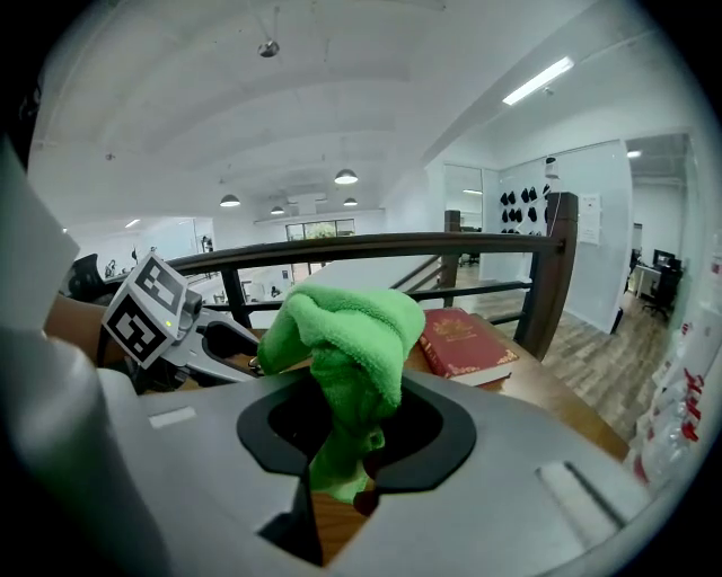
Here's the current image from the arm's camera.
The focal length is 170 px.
Q1. What's the z-distance of the bunched green cloth seen at (344, 326) from the camera?
A1. approx. 0.07 m

Q2. Of the spot at (392, 380) and the spot at (498, 202), which one is farther from the camera?
A2. the spot at (498, 202)

Q3. Which is nearer in depth, the spot at (408, 269) or the spot at (484, 258)?
A3. the spot at (408, 269)

Q4. From where the camera sits, does the spot at (230, 165) lie nearer than the spot at (371, 330)? (Y/N)
A4. N

Q5. Depth estimate for the spot at (475, 202), please.
A5. approx. 3.05 m

